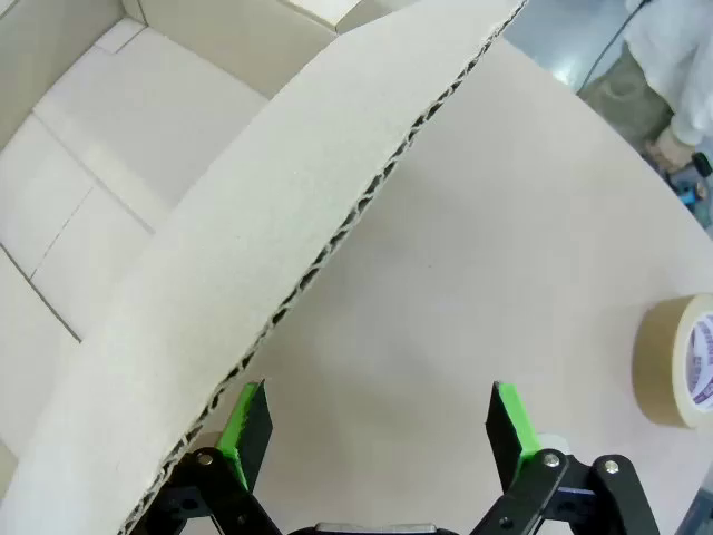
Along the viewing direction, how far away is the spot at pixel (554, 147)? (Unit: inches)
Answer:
11 inches.
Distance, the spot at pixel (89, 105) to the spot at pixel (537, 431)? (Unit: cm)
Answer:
42 centimeters.
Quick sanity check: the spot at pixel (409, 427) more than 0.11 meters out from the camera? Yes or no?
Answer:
Yes.
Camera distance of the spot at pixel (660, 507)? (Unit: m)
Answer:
0.25 meters.
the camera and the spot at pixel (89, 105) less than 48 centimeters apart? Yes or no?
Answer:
Yes.
